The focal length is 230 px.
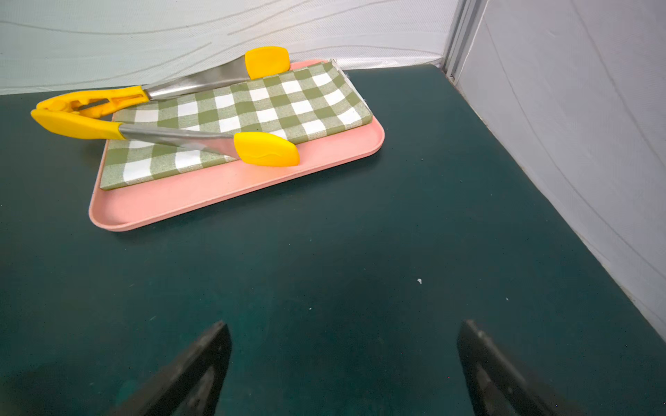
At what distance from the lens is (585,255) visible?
0.755 feet

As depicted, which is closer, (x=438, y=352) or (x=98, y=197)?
(x=438, y=352)

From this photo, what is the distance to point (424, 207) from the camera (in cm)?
25.6

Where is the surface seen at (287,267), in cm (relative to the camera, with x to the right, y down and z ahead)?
(-4.5, 5.3, 21.2)

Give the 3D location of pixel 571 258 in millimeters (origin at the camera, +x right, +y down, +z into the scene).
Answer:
(228, 50, 227)

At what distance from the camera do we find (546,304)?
201 millimetres

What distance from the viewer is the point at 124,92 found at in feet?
0.976

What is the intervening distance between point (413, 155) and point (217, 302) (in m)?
0.262

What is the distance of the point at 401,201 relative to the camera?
25.9 cm

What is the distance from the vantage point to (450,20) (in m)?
0.402

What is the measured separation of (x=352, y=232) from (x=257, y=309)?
106mm

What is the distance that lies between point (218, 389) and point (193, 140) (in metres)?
0.241

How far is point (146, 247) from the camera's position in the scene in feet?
0.713

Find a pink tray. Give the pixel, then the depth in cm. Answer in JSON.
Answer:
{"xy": [202, 194], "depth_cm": 24.7}

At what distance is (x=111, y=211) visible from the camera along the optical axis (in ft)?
0.759

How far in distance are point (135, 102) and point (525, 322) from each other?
1.592 feet

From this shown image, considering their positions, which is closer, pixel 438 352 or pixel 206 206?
pixel 438 352

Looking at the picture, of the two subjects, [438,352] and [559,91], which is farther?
[559,91]
